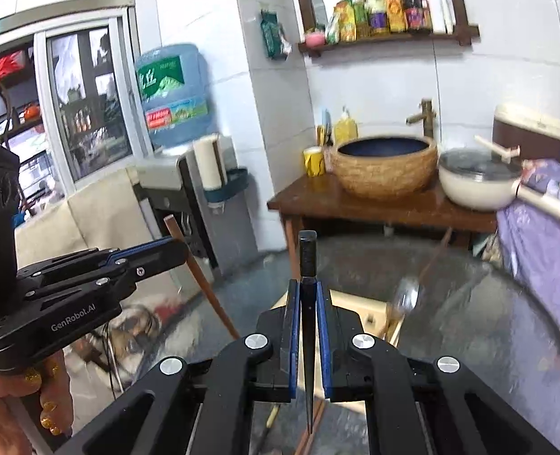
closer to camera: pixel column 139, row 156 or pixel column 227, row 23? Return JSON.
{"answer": "pixel column 227, row 23"}
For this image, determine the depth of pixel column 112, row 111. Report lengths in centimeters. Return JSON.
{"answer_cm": 97.7}
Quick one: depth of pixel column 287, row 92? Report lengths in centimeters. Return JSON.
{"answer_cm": 105.6}
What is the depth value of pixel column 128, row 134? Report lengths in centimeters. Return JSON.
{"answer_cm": 103.3}
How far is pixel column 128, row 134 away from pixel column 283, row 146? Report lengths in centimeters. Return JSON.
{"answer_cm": 68.5}
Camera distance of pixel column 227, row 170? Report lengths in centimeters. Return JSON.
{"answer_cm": 106.9}
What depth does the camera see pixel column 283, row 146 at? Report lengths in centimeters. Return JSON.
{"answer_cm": 108.5}
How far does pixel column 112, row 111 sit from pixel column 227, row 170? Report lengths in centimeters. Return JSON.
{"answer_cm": 60.8}
